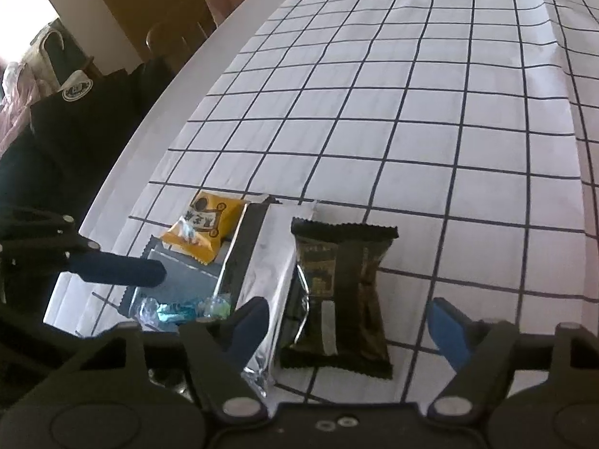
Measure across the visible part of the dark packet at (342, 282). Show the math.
Physical size ≈ 7.1 cm
Endpoints: (335, 366), (348, 224)
Size in pixels = √((348 - 335)² + (366 - 224)²) = 143 px
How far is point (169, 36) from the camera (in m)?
0.590
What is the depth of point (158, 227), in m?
0.259
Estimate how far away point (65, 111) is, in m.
0.510
